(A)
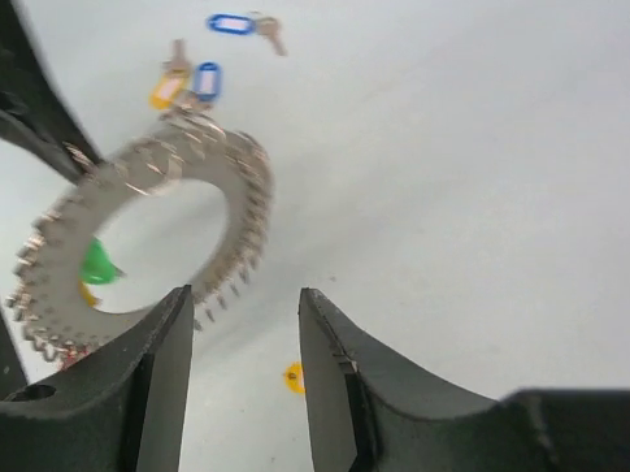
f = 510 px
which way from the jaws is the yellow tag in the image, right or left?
Left.

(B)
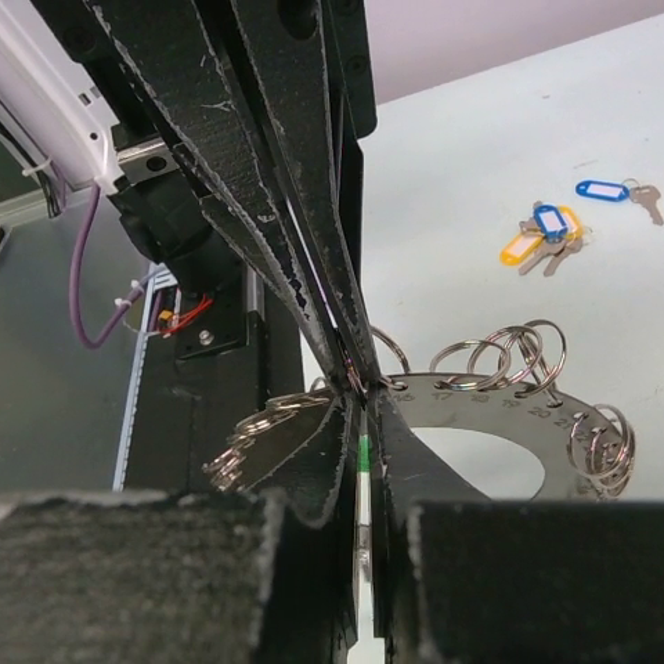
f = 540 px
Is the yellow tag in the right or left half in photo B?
Right.

